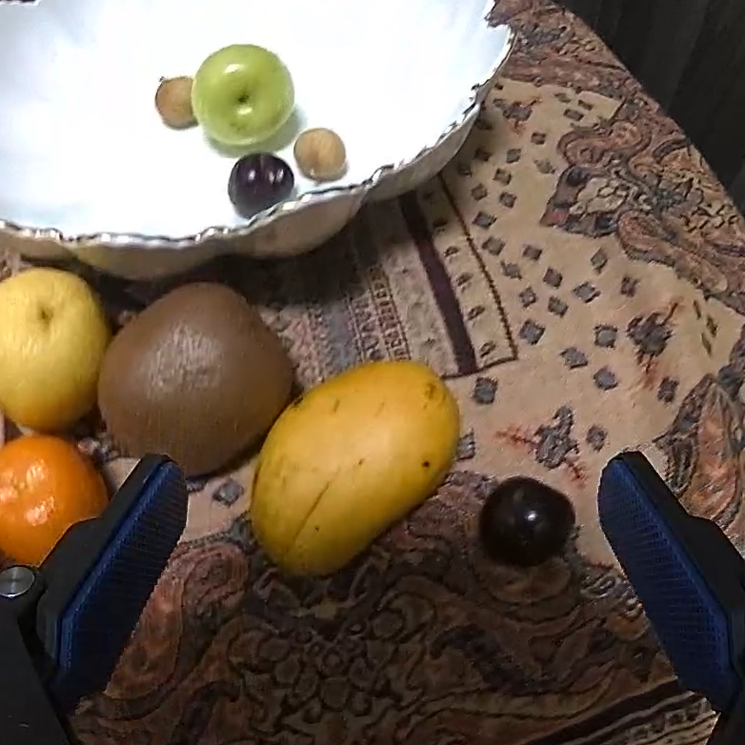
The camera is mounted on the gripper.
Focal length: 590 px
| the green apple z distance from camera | 23.8 cm |
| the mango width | 4.7 cm |
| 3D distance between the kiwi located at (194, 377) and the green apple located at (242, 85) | 13.7 cm |
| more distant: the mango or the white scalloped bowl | the white scalloped bowl |
